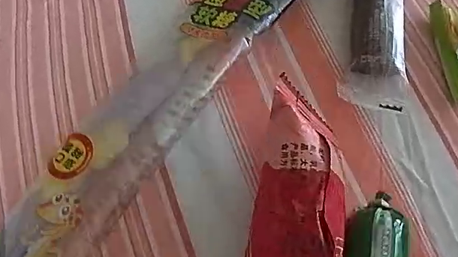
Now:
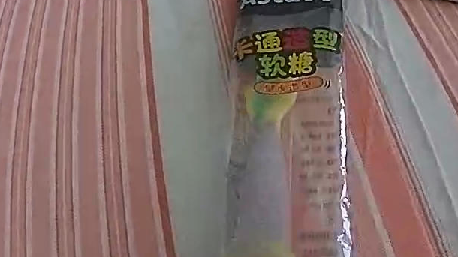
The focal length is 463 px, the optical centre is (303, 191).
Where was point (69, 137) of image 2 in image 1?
out of view
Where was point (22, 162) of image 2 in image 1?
out of view
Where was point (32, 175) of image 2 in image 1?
out of view
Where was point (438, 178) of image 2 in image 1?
out of view
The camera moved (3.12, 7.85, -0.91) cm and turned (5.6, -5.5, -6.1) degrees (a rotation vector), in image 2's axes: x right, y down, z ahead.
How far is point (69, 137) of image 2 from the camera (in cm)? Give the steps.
In image 1: out of view, so can't triangulate
Depth by eye ≈ 14.3 cm
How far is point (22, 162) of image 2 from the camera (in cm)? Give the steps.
In image 1: out of view, so can't triangulate
Depth by eye ≈ 13.6 cm
